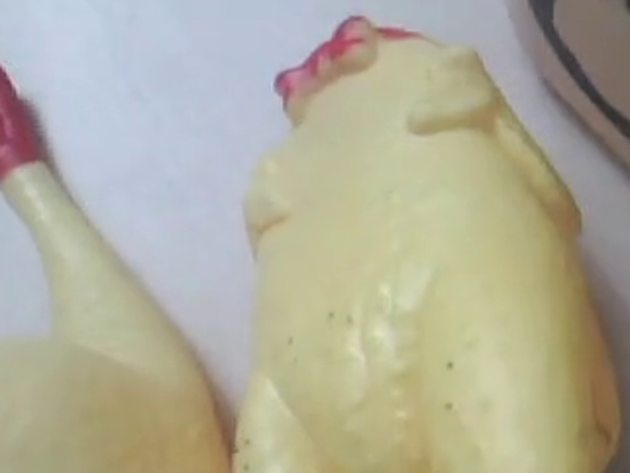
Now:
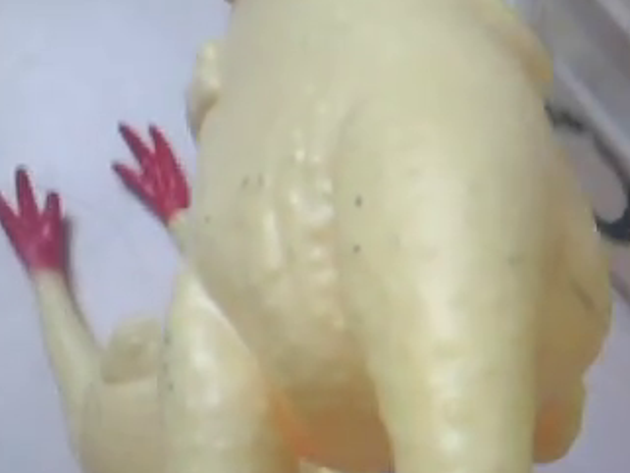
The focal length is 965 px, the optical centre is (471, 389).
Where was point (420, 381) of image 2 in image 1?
moved
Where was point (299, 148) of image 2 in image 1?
moved
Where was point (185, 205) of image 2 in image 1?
[29, 153]
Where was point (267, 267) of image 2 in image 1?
moved
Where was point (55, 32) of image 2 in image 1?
out of view
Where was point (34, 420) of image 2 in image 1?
out of view
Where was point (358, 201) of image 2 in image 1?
moved
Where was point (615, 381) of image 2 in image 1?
out of view
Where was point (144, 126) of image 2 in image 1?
out of view
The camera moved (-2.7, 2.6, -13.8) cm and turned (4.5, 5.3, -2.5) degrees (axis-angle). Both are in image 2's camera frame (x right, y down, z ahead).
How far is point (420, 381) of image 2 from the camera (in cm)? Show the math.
Same point in image 1: it moved, so can't triangulate
Depth by eye ≈ 12.5 cm
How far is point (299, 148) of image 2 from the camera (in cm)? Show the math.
Same point in image 1: it moved, so can't triangulate
Depth by eye ≈ 14.5 cm
